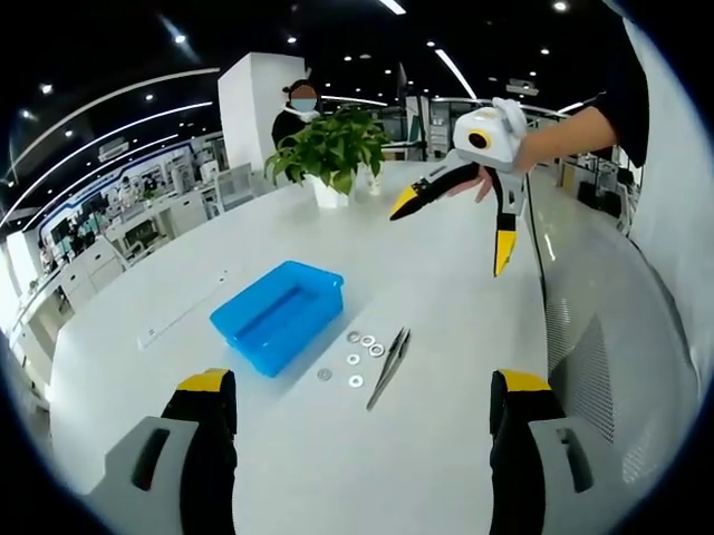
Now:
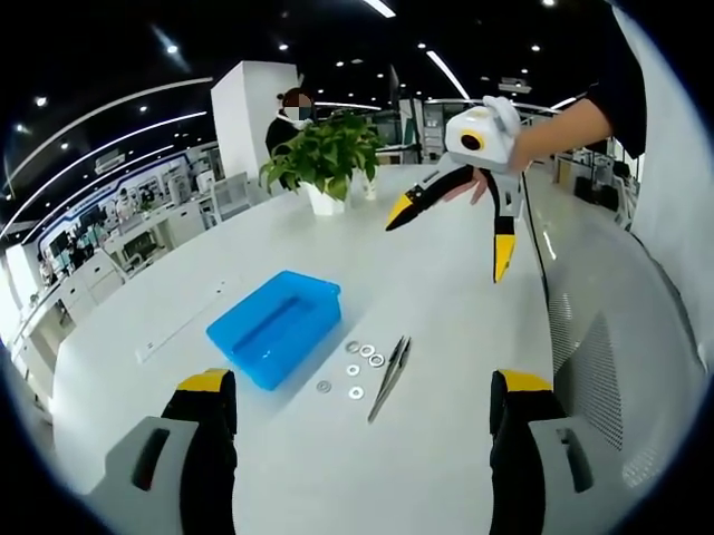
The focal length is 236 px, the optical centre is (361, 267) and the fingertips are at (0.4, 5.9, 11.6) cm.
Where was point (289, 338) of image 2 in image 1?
[292, 326]
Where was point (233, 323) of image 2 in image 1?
[237, 310]
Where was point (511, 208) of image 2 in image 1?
[514, 206]
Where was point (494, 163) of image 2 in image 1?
[500, 162]
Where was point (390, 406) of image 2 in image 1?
[389, 395]
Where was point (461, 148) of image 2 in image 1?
[468, 146]
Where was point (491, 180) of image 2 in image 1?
[496, 178]
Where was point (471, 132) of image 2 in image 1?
[479, 130]
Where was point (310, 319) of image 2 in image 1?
[313, 309]
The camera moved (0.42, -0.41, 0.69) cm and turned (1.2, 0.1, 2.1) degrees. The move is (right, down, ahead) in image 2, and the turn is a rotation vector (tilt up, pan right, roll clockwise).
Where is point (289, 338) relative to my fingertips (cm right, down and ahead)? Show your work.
Same point in image 1: (292, 326)
Lens distortion: small
Corrected for the turn = (292, 326) rotated by (-1.2, -0.1, -2.1) degrees = (293, 334)
Shift in x = 293 - 289 = 4 px, too small to triangulate
Depth by eye ≈ 25.0 cm
Right of the camera ≈ -8.2 cm
Down from the camera ≈ 8.0 cm
Offset = (right, down, depth) - fingertips = (-8.2, 8.0, 25.0) - (0.4, 5.9, 11.6) = (-8.6, 2.1, 13.4) cm
Between the fingers? no
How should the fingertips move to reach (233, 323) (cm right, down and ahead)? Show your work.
Same point in image 1: (237, 310)
Lens distortion: too large to triangulate
Depth by eye ≈ 29.7 cm
Right of the camera ≈ -18.4 cm
Down from the camera ≈ 8.1 cm
Offset = (right, down, depth) - fingertips = (-18.4, 8.1, 29.7) - (0.4, 5.9, 11.6) = (-18.8, 2.2, 18.1) cm
Between the fingers? no
